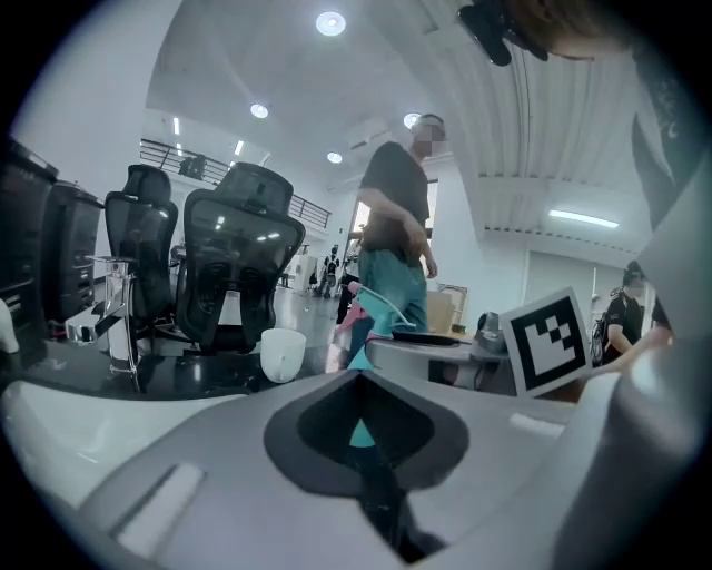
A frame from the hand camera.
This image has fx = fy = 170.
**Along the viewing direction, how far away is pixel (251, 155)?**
Around 14.1 feet

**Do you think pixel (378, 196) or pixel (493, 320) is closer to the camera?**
Pixel (493, 320)

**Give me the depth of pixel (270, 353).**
Around 0.8 feet

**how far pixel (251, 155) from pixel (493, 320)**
Around 23.4 feet

